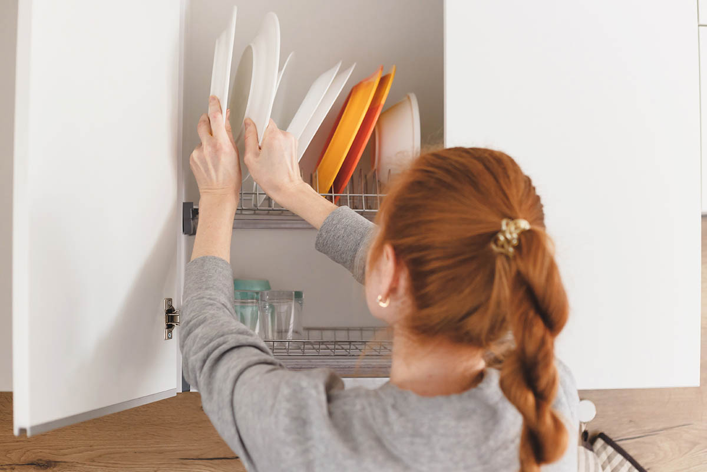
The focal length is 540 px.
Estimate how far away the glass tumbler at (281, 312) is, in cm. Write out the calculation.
Edge pixels: (281, 290), (281, 340)
Physical size ≈ 9.1 cm
Size in pixels = 340 - 290 = 50 px
Depth = focal length · physical size / size in pixels = 540 · 9.1 / 50 = 98.3 cm
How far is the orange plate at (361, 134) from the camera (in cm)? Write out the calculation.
Edge pixels: (394, 65), (333, 201)
Physical size ≈ 26.1 cm
Size in pixels = √((394 - 333)² + (201 - 65)²) = 149 px
Depth = focal length · physical size / size in pixels = 540 · 26.1 / 149 = 94.6 cm
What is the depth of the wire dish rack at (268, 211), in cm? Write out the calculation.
Edge pixels: (182, 218), (383, 192)
Physical size ≈ 36.3 cm
Size in pixels = √((383 - 182)² + (218 - 192)²) = 203 px
Depth = focal length · physical size / size in pixels = 540 · 36.3 / 203 = 96.6 cm
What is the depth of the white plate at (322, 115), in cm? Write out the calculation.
Edge pixels: (354, 63), (296, 159)
Physical size ≈ 19.0 cm
Size in pixels = √((354 - 296)² + (159 - 63)²) = 112 px
Depth = focal length · physical size / size in pixels = 540 · 19.0 / 112 = 91.6 cm
